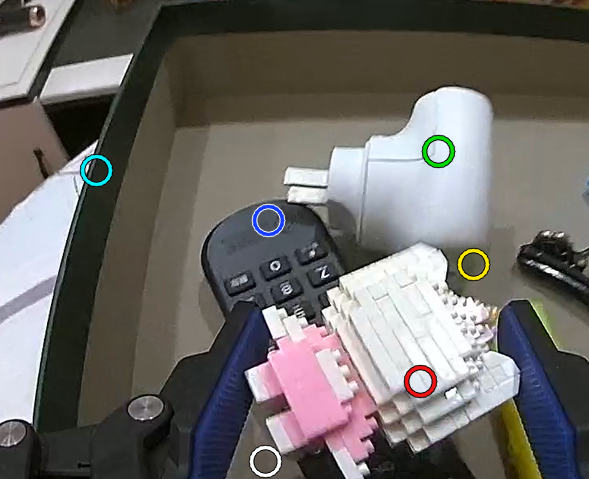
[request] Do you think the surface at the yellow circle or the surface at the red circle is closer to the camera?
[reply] The surface at the red circle.
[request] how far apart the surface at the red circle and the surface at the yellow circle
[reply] About 6.5 cm.
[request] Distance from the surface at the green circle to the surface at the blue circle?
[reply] About 6.4 cm.
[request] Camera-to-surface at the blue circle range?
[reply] About 17.2 cm.
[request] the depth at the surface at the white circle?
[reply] About 14.8 cm.
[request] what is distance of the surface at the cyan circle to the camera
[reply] About 14.6 cm.
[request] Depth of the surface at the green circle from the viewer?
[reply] About 14.1 cm.
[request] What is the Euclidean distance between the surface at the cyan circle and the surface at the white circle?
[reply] About 10.6 cm.
